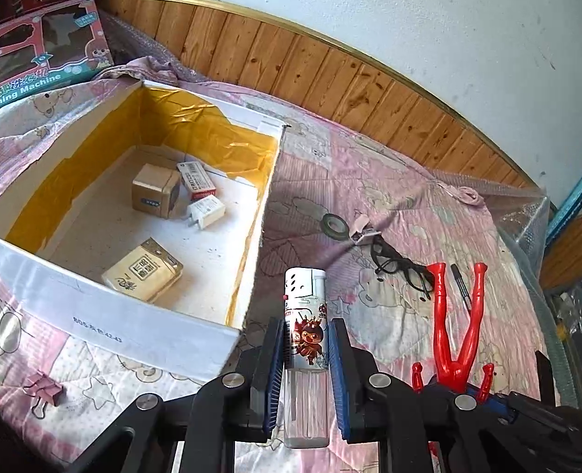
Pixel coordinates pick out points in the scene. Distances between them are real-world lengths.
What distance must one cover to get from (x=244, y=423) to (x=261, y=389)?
1.2 cm

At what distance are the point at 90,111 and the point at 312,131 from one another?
542mm

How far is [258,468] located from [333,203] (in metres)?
0.422

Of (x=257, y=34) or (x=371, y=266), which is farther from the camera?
(x=257, y=34)

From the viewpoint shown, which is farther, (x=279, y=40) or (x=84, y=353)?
(x=279, y=40)

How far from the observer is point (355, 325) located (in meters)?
0.341

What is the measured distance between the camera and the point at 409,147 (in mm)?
784

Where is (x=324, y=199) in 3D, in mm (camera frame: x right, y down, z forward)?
(58, -66, 500)

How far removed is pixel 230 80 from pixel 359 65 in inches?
13.44

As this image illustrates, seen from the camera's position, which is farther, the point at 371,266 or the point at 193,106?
the point at 371,266

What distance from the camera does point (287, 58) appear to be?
2.068 ft

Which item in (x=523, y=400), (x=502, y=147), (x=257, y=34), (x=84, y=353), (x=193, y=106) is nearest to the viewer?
(x=523, y=400)

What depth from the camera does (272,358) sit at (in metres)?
0.090

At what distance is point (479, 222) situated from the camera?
773 millimetres

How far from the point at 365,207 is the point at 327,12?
0.502 m

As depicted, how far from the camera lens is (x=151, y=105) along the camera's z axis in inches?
13.70

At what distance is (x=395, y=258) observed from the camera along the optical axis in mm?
433

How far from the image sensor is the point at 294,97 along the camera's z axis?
0.707m

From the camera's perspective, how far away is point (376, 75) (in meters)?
0.642

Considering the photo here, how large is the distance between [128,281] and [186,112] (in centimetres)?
24.9

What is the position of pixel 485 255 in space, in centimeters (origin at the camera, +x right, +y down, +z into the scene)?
(53.0, 4.5, 64.6)

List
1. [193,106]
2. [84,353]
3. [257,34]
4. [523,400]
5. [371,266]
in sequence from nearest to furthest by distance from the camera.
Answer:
1. [523,400]
2. [84,353]
3. [193,106]
4. [371,266]
5. [257,34]

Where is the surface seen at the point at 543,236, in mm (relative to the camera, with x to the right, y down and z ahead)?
(1007, -19, 804)
